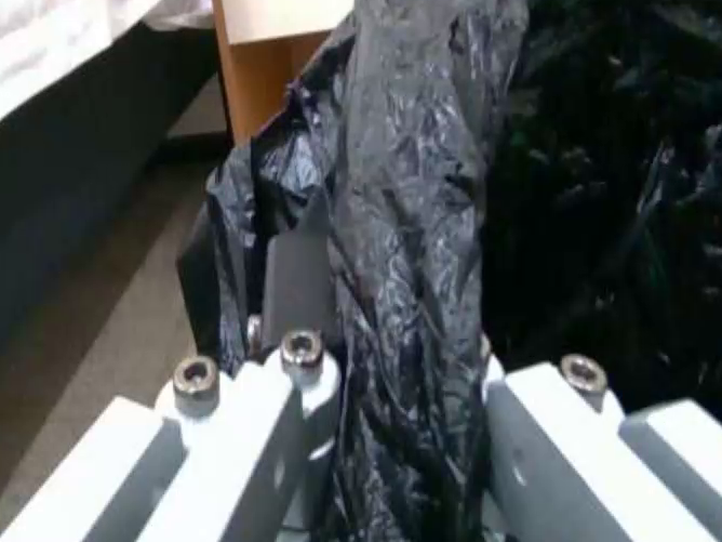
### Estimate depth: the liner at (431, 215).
95 mm

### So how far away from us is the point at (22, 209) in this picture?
443 mm

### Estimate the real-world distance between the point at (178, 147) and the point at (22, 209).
737 mm

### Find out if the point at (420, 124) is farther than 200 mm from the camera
no

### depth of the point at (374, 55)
106 mm

